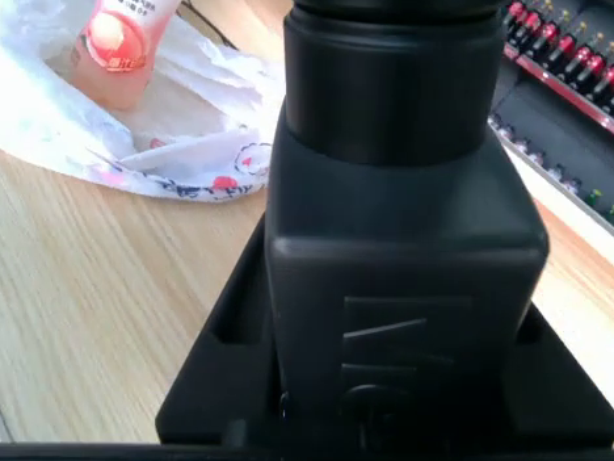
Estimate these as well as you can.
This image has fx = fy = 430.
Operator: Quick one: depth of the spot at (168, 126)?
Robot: Estimated at 430 mm.
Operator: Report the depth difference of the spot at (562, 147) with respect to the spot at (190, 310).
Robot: By about 1620 mm.
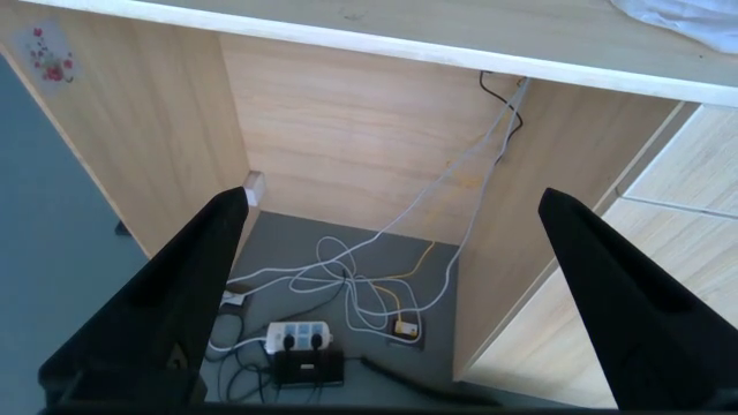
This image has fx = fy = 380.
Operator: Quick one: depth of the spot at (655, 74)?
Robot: Estimated at 330 mm.
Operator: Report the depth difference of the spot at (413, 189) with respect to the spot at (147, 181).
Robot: By about 448 mm.
